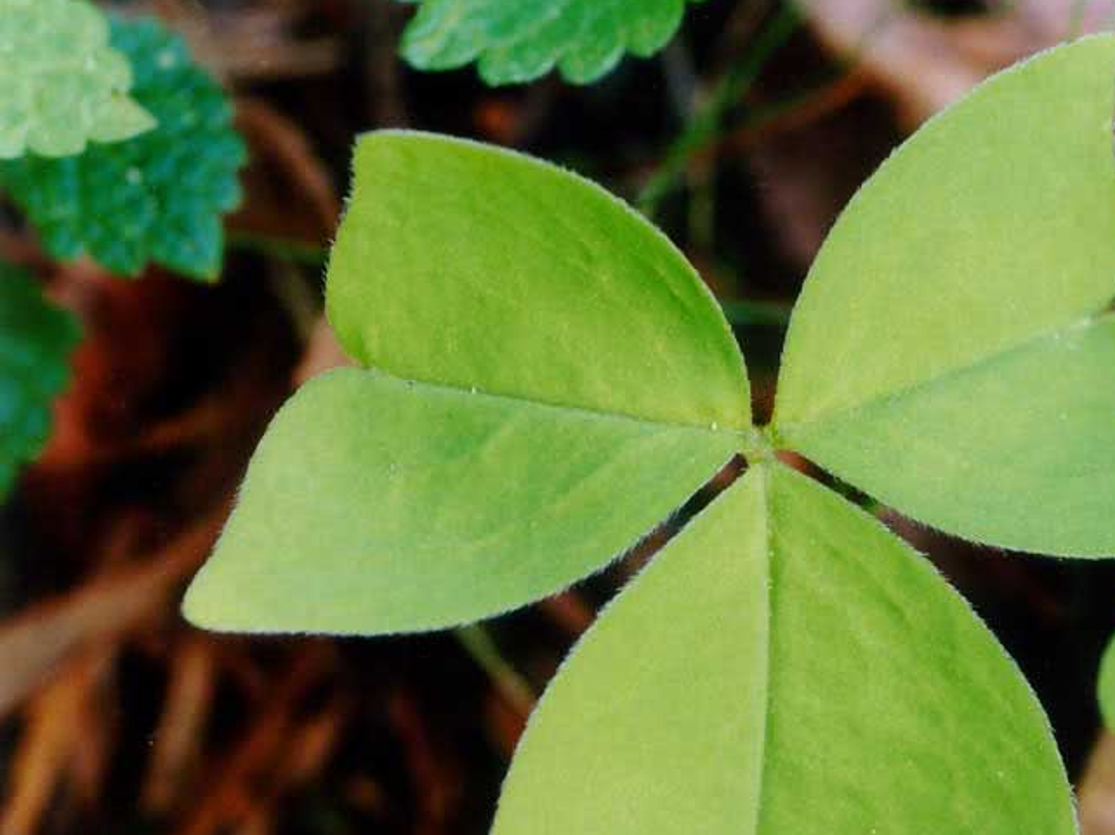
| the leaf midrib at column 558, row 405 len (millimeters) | 22 |
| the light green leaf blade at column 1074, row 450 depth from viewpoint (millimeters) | 117 |
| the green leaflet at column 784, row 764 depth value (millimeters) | 120 |
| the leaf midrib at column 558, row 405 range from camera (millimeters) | 120 |
